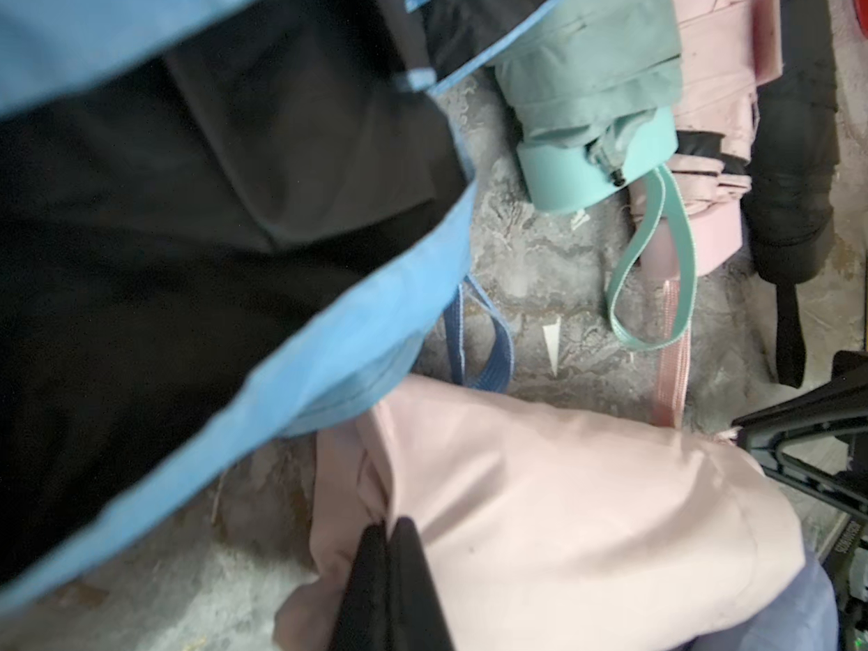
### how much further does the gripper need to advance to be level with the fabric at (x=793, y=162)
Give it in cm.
approx. 16.2 centimetres

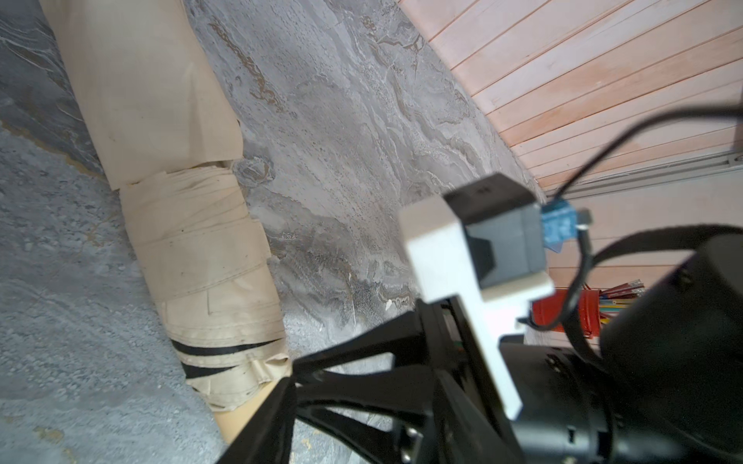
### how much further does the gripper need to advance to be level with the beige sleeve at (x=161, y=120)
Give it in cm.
approx. 8.6 centimetres

